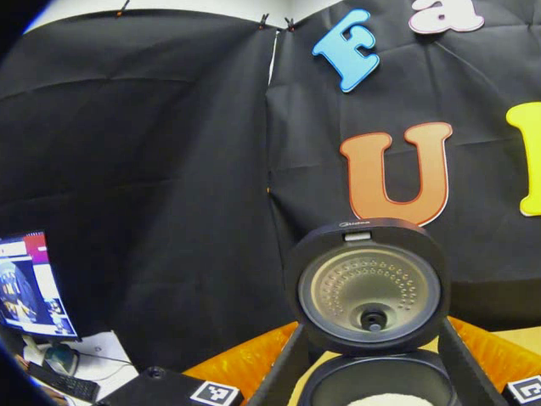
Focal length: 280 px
range to the surface at <272, 301> ... 0.823m
range to the surface at <237, 113> ... 0.899m
range to the surface at <388, 267> ... 0.275m
range to the surface at <446, 182> ... 0.520m
range to the surface at <497, 67> ... 0.393m
